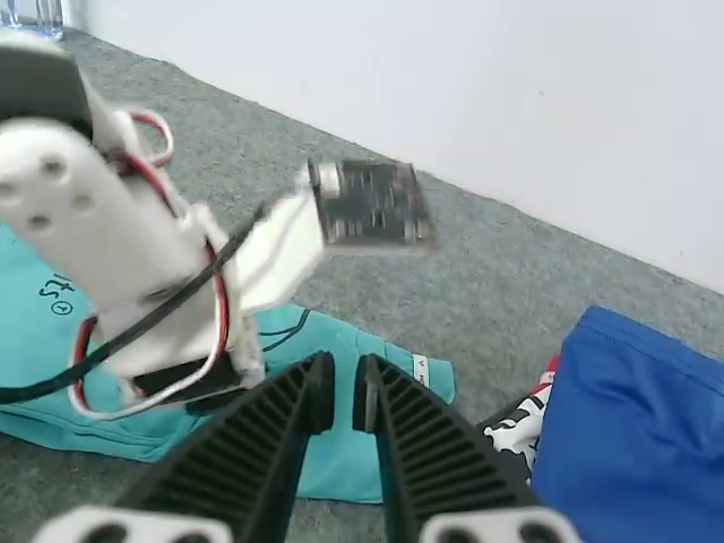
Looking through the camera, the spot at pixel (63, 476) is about 26.8 cm away.
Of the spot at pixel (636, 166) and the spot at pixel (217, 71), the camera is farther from the spot at pixel (217, 71).
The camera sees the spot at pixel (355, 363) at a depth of 36.1 cm.
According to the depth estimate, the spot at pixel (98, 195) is 12.9 cm from the camera.
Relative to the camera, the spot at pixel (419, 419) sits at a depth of 10.2 cm.
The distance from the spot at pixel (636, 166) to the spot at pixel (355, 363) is 35.8 cm.
